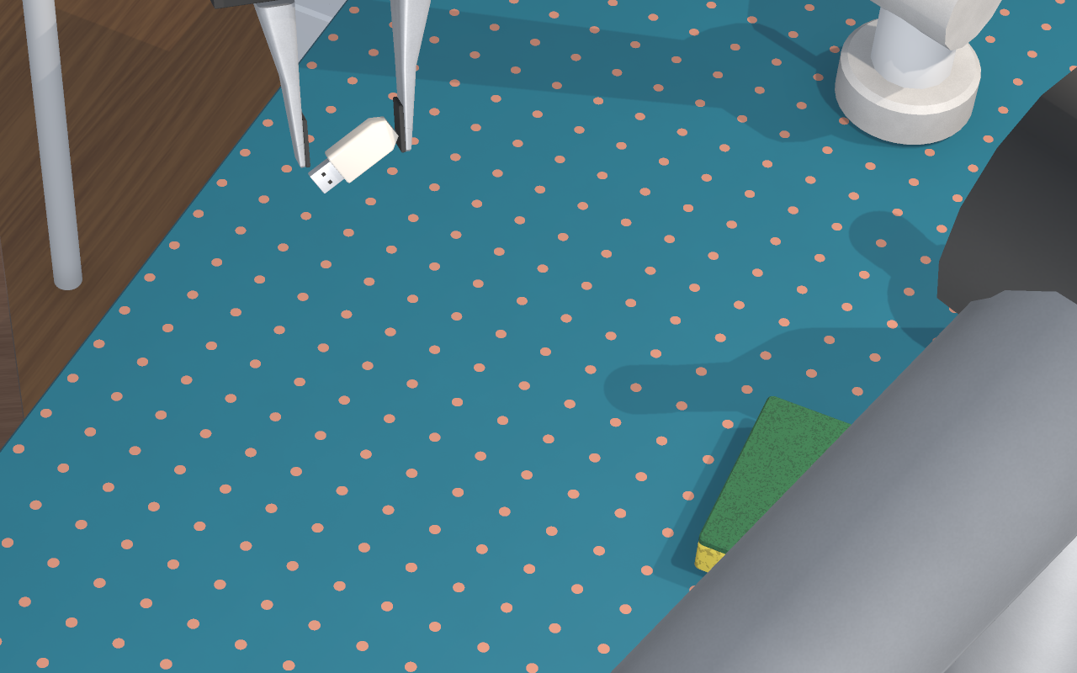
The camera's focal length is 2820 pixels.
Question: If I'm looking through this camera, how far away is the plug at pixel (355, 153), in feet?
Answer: 4.3 ft

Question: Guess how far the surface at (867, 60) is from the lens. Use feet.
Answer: 5.9 ft

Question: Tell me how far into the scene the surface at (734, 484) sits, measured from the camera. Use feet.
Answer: 5.2 ft

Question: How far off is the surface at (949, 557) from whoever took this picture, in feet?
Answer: 2.3 ft

